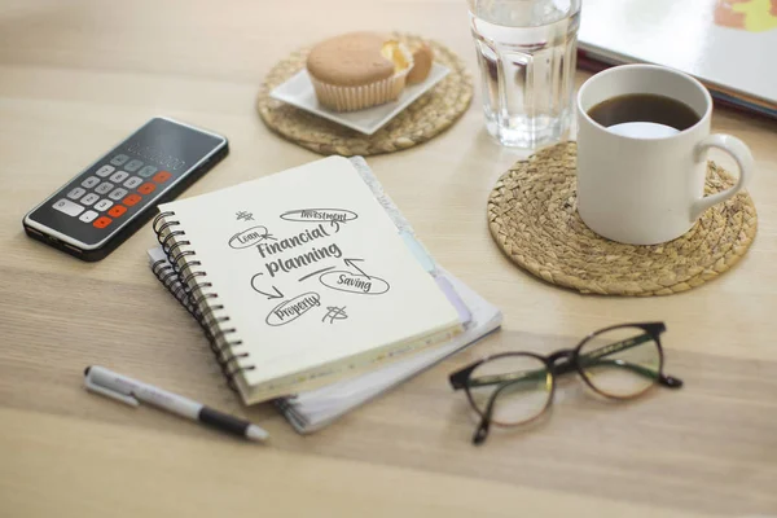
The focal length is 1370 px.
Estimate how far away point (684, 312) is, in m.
0.873
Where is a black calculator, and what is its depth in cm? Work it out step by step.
Position in the image: (123, 189)
Opposite edges: (43, 241), (211, 132)
Size in the image = sqrt((211 - 43)^2 + (241 - 132)^2) = 200 px
Actual size ≈ 14.6 cm
Distance = focal length * actual size / size in the image = 1370 * 14.6 / 200 = 100.0 cm
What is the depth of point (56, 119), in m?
1.099
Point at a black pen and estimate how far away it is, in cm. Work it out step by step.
Position in the image: (166, 402)
Opposite edges: (84, 374), (268, 437)
Size in the image = sqrt((268 - 84)^2 + (437 - 374)^2) = 194 px
Actual size ≈ 12.0 cm
Distance = focal length * actual size / size in the image = 1370 * 12.0 / 194 = 84.7 cm
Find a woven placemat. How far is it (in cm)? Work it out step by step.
Position in the image: (595, 257)
Opposite edges: (488, 215), (742, 254)
Size in the image = sqrt((742 - 488)^2 + (254 - 215)^2) = 257 px
Actual size ≈ 17.2 cm
Distance = focal length * actual size / size in the image = 1370 * 17.2 / 257 = 91.7 cm
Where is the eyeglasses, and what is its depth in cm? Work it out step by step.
Position in the image: (536, 374)
Opposite edges: (453, 387), (661, 351)
Size in the image = sqrt((661 - 453)^2 + (387 - 351)^2) = 211 px
Actual size ≈ 12.8 cm
Distance = focal length * actual size / size in the image = 1370 * 12.8 / 211 = 83.1 cm
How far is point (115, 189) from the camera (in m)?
0.996
